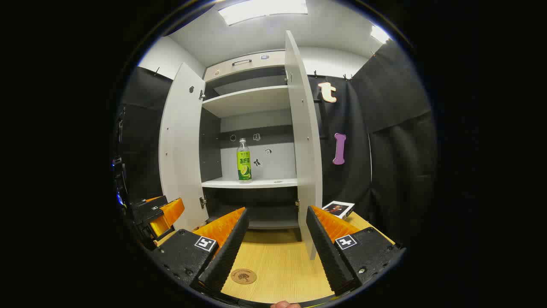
the point at 323,120 range from camera	91.1cm
the point at 381,155 range from camera	73.7cm
the point at 221,134 range from camera	90.9cm
the point at 254,212 range from camera	69.7cm
the point at 333,89 range from camera	87.7cm
the point at 206,180 range from camera	70.8cm
lens-to-point at 168,187 distance	38.5cm
